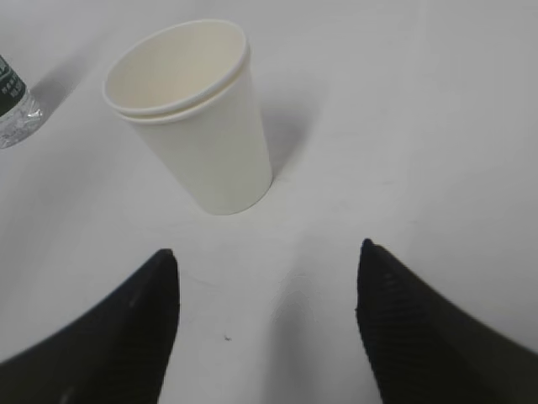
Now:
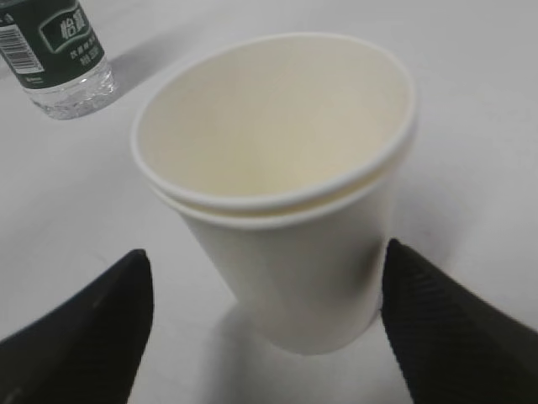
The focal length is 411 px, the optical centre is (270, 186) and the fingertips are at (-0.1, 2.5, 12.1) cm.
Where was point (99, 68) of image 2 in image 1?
[25, 98]
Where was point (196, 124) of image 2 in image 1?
[137, 82]
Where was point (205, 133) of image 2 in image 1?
[144, 87]
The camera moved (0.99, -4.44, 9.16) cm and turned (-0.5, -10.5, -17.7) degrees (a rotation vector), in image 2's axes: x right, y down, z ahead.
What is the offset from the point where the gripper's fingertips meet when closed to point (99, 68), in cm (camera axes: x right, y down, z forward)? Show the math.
Match in image 1: (25, 98)
Lens distortion: small
Without the rotation = (25, 98) rotated by (0.5, 10.5, 17.7) degrees = (151, 47)
Disparity in x = 151 - 99 = 52 px
Pixels from centre = 151 - 270 = -119 px
Depth = (focal length × move right - pixels from centre × move ahead) / disparity = (411 × 0.99 - (-119) × 9.16) / 52 = (406.89 - (-1090.04)) / 52 = 1496.93 / 52 = 28.8 cm
Right of the camera = (x - centre x) × depth / focal length = (99 - 270) × 28.8 / 411 = -12.0 cm
Down from the camera = (y - centre y) × depth / focal length = (68 - 186) × 28.8 / 411 = -8.3 cm
From the fingertips = (right, down, depth) - fingertips = (-12.0, -8.3, 28.8) - (-0.1, 2.5, 12.1) = (-11.9, -10.8, 16.7) cm
Would closing now pinch that exact spot? no
